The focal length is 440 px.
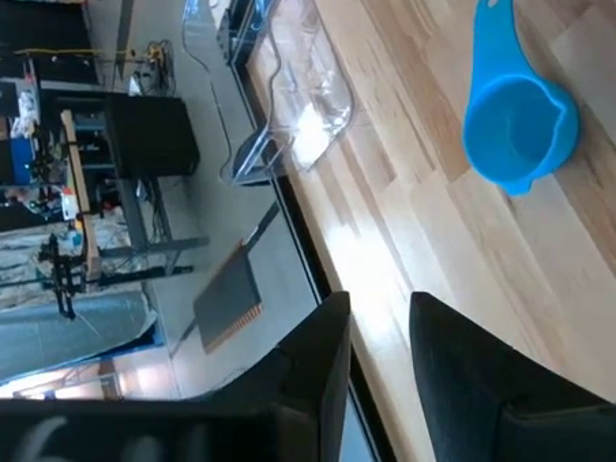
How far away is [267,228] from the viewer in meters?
2.729

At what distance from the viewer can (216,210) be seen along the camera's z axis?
11.449 feet

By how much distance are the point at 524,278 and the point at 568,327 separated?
1.87 inches

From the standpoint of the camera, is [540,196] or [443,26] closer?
[540,196]

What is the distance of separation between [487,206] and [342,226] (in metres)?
0.208

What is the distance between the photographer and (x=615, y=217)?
26.7 cm

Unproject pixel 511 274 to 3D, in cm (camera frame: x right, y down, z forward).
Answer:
(16.2, 3.5, 33.8)

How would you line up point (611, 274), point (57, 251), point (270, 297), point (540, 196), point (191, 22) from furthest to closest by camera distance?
point (57, 251) > point (270, 297) > point (191, 22) > point (540, 196) > point (611, 274)

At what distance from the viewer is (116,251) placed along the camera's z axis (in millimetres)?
3680

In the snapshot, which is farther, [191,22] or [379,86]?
[191,22]

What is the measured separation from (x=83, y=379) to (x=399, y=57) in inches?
211.90

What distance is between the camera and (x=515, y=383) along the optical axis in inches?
2.39

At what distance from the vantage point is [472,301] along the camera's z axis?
1.229ft

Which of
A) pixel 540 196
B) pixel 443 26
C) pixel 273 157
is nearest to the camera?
pixel 540 196

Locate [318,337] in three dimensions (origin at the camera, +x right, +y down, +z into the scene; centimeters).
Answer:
(0.2, 1.9, 7.8)

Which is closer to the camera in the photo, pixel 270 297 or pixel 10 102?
pixel 270 297

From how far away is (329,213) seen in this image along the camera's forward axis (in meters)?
0.554

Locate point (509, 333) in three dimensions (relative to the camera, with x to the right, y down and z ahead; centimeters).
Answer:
(16.4, 8.4, 34.6)

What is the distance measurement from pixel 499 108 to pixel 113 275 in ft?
13.177

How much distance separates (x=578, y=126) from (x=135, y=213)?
384.7cm

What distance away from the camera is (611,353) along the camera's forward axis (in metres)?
0.278

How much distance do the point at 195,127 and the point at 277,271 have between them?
1.634 meters

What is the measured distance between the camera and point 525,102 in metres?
0.302
